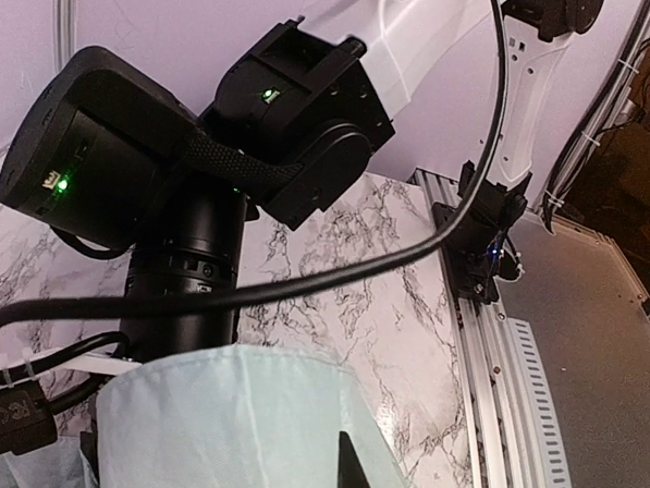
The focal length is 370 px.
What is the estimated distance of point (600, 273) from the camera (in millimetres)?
575

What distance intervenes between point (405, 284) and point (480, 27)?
44.3cm

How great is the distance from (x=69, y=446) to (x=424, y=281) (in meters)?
0.402

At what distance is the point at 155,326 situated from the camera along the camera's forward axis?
0.137 metres

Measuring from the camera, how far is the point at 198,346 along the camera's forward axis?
13.8cm

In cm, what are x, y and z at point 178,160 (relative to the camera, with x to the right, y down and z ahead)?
(-5.8, -3.3, 13.5)

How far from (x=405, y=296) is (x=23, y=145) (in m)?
0.377

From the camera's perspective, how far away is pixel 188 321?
140 millimetres

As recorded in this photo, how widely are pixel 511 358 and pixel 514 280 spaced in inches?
5.91

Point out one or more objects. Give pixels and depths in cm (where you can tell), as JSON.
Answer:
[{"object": "metal rail", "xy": [504, 357], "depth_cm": 36.9}, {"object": "mint fabric", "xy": [221, 434]}]

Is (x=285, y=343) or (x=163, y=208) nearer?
(x=163, y=208)

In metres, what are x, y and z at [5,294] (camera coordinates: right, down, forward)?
(-0.320, 0.048, 0.270)

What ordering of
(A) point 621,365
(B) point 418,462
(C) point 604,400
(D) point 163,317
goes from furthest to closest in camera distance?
(A) point 621,365 > (C) point 604,400 > (B) point 418,462 > (D) point 163,317

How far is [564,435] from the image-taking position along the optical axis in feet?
0.988

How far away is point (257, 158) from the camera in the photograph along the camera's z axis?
0.158 meters

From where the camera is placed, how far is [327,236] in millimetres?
451

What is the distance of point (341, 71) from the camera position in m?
0.138

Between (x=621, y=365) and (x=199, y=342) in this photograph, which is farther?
(x=621, y=365)
